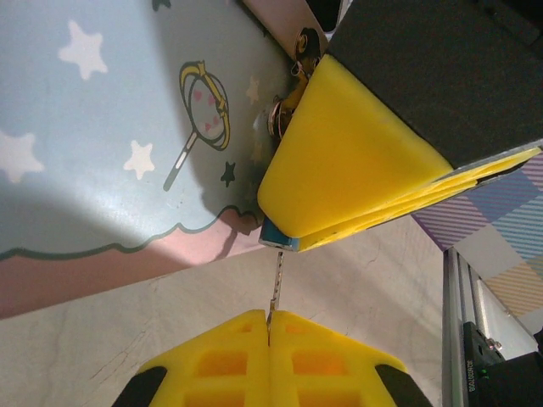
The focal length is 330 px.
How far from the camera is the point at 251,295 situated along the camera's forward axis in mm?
225

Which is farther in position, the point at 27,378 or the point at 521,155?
the point at 27,378

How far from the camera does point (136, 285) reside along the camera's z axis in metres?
0.177

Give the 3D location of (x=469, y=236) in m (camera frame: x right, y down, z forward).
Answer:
(0.371, 0.059, 0.604)

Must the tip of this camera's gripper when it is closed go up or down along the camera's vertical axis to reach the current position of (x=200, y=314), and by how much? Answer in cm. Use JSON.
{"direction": "down", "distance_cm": 2.8}

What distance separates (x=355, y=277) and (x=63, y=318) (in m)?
0.253

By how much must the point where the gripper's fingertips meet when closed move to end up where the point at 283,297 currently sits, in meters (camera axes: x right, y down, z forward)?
(0.012, 0.033, 0.153)

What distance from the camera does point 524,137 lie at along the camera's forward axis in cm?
6.3

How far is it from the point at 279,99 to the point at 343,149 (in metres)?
0.027

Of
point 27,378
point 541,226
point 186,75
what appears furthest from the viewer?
point 541,226

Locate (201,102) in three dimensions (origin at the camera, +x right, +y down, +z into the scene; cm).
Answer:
(-1.3, -2.1, 6.7)

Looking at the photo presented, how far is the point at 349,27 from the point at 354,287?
278 millimetres

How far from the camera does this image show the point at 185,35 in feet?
0.196

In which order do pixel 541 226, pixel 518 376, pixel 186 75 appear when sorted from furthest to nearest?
pixel 541 226
pixel 518 376
pixel 186 75

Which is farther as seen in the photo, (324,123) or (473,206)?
(473,206)

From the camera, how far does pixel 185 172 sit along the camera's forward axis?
69 millimetres

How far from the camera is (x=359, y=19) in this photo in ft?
0.229

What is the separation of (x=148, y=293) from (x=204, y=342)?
118 mm

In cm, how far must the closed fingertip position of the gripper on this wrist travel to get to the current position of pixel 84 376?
9.7

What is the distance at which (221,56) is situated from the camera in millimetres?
68

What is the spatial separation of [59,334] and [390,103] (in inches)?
6.14

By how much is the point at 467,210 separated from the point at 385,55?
24.57 inches

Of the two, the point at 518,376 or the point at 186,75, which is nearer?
the point at 186,75

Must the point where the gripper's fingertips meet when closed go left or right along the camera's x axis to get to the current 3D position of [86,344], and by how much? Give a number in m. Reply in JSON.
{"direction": "left", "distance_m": 0.080}

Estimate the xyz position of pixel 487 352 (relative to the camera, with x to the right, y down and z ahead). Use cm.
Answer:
(26.8, 18.0, 40.0)

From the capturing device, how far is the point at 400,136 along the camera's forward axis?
6.5cm

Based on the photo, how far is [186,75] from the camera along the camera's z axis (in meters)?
0.062
